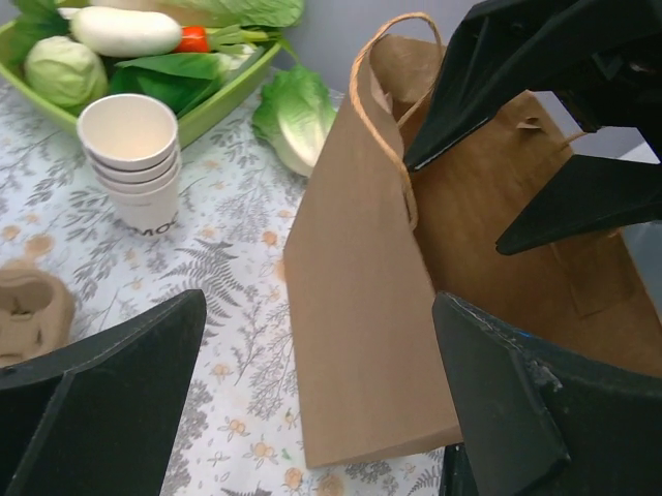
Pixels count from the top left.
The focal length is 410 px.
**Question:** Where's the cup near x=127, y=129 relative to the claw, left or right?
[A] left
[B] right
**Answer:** A

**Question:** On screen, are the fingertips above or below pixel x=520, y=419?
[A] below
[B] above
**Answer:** B

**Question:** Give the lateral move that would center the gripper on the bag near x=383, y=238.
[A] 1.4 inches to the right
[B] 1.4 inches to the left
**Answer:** A

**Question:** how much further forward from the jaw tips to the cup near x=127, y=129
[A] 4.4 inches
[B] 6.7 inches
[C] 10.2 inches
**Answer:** C

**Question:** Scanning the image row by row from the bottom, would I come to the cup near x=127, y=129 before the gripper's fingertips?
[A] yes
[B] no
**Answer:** B

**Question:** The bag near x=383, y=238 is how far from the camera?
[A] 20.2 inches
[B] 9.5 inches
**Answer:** B

